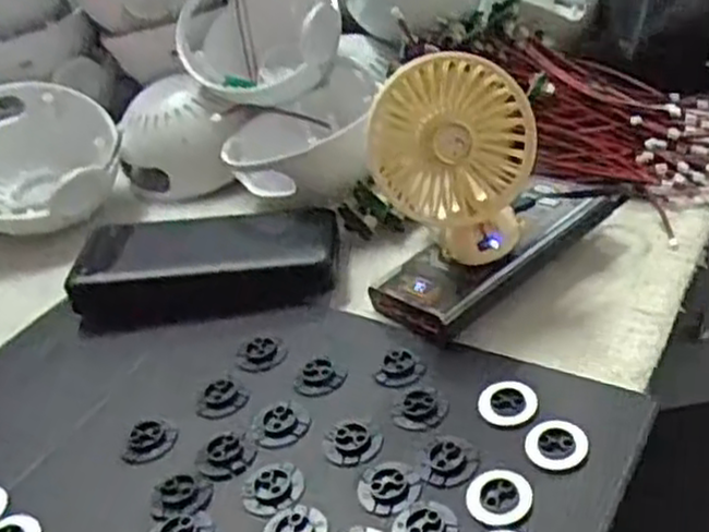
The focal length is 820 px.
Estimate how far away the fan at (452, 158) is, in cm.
43.8
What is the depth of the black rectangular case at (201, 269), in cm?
50.6
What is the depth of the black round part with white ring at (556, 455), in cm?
38.0
